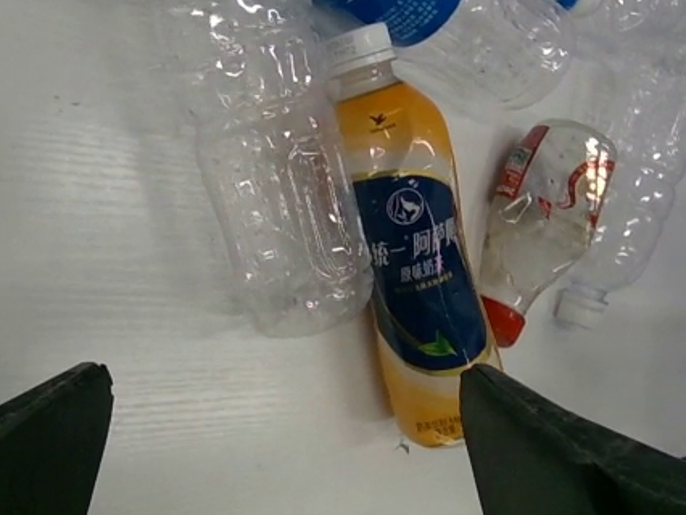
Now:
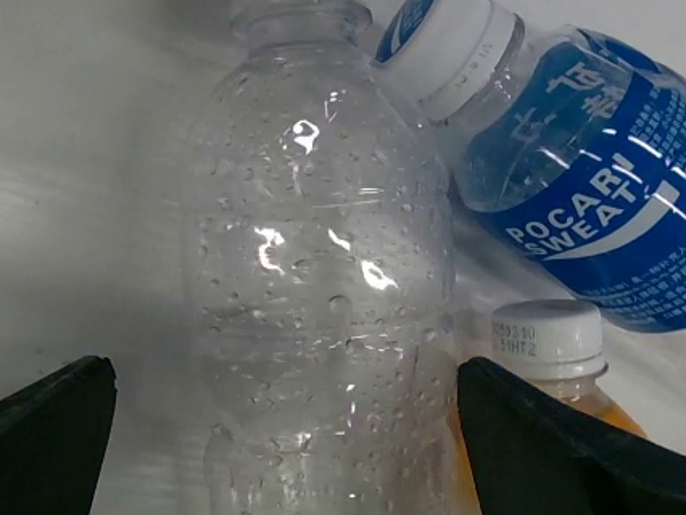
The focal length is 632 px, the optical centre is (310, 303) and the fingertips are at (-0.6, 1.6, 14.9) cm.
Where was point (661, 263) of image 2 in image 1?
out of view
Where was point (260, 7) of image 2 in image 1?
out of view
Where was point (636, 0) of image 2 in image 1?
out of view
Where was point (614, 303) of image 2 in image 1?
[392, 24]
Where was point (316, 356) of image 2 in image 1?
[238, 63]
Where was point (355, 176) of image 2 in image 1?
out of view
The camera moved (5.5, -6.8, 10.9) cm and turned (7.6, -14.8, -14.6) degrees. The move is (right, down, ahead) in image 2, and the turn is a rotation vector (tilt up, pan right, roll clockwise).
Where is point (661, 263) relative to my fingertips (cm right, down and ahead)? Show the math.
In image 1: out of view, so can't triangulate
Depth by eye: about 15.7 cm
Right of the camera = (x - centre x) * depth / focal length = (661 - 310) * 15.7 / 632 = 8.7 cm
Down from the camera = (y - centre y) * depth / focal length = (263 - 303) * 15.7 / 632 = -1.0 cm
Offset = (right, down, depth) - fingertips = (8.7, -1.0, 15.7) - (-0.6, 1.6, 14.9) = (9.3, -2.6, 0.8) cm
Between the fingers? no
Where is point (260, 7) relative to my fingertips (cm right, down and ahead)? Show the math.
In image 1: out of view, so can't triangulate
Depth by eye: about 13.6 cm
Right of the camera = (x - centre x) * depth / focal length = (260 - 310) * 13.6 / 632 = -1.1 cm
Down from the camera = (y - centre y) * depth / focal length = (7 - 303) * 13.6 / 632 = -6.4 cm
Offset = (right, down, depth) - fingertips = (-1.1, -6.4, 13.6) - (-0.6, 1.6, 14.9) = (-0.5, -8.0, -1.3) cm
Between the fingers? no
